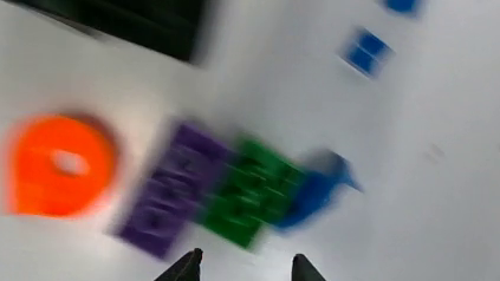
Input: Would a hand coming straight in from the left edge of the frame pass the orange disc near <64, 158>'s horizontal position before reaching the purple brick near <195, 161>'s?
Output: Yes
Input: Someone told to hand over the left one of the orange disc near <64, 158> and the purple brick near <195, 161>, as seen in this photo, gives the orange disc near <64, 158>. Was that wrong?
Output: No
